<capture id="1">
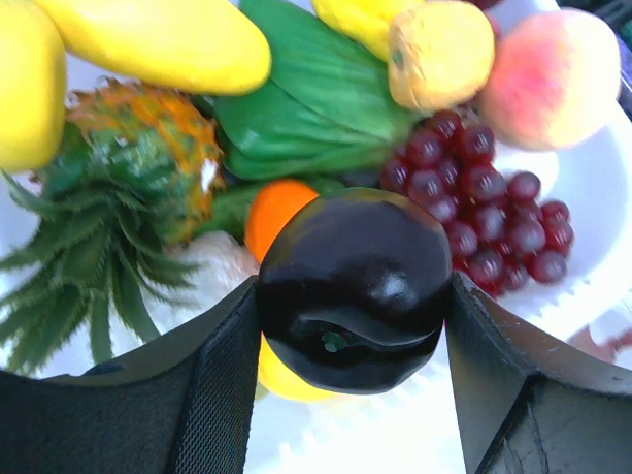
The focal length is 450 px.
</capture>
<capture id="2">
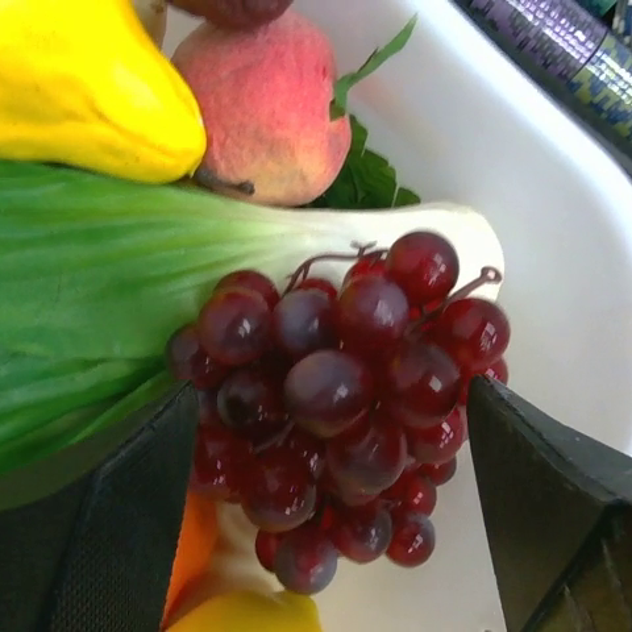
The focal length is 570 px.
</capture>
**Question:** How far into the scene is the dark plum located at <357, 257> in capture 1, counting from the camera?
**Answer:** Looks like 117mm.

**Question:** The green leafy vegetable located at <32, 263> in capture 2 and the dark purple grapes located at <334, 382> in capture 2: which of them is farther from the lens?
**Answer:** I'd go with the green leafy vegetable.

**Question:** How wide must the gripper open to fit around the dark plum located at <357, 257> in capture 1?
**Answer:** It measures about 54mm.

